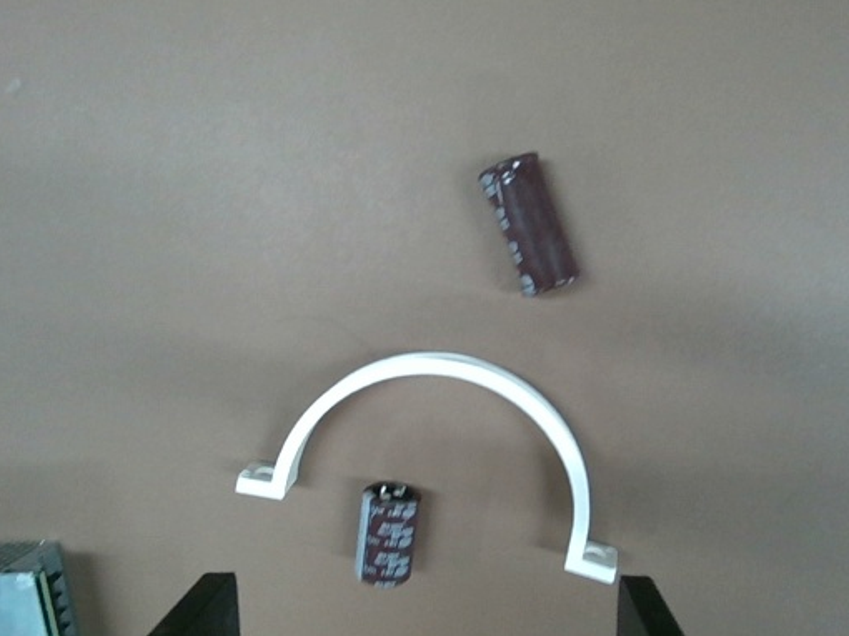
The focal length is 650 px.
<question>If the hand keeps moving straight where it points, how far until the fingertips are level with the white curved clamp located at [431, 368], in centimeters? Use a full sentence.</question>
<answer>For the fingertips to be even with the white curved clamp located at [431, 368], the arm must advance 15.1 cm.</answer>
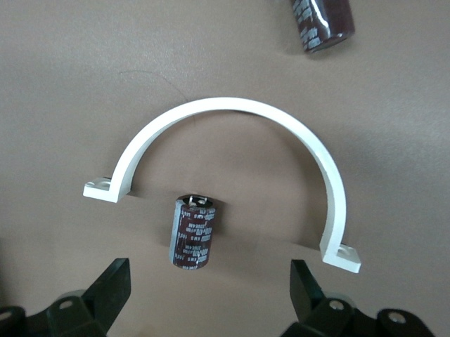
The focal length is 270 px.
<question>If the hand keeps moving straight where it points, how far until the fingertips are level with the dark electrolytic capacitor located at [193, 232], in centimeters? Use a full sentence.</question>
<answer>For the fingertips to be even with the dark electrolytic capacitor located at [193, 232], the arm must advance 2.1 cm.</answer>
